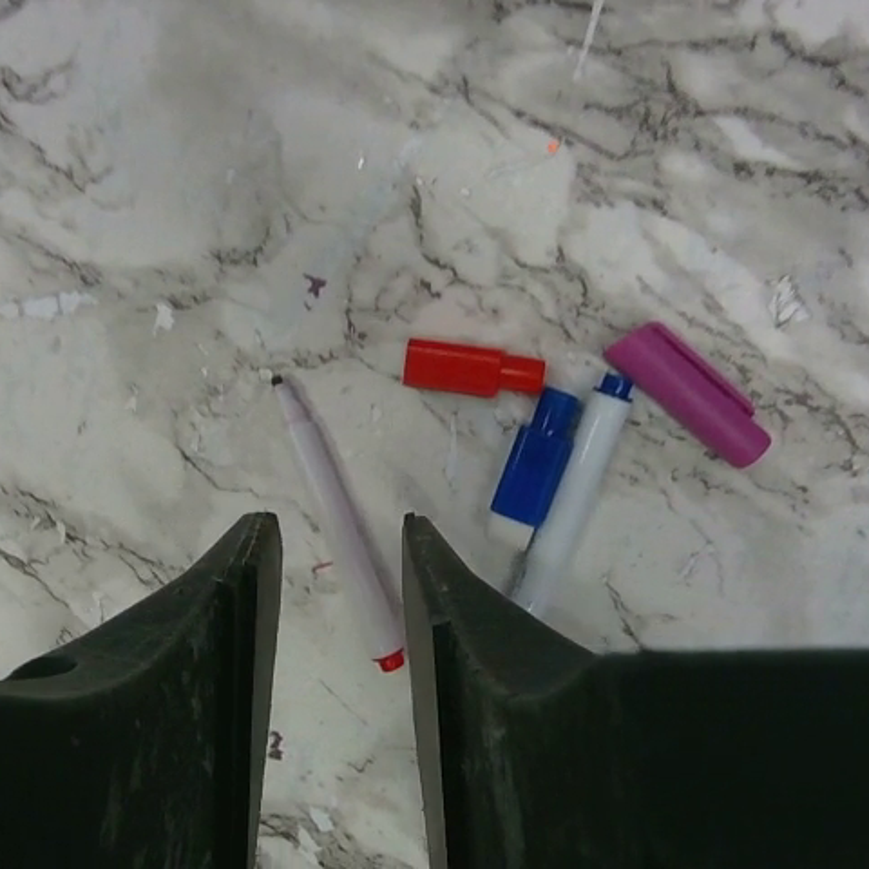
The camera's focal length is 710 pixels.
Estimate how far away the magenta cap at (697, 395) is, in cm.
15.9
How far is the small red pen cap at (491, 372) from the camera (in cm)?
16.9
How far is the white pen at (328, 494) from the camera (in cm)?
19.7
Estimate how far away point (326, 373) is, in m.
0.19
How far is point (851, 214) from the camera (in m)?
0.16
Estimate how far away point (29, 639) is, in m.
0.23
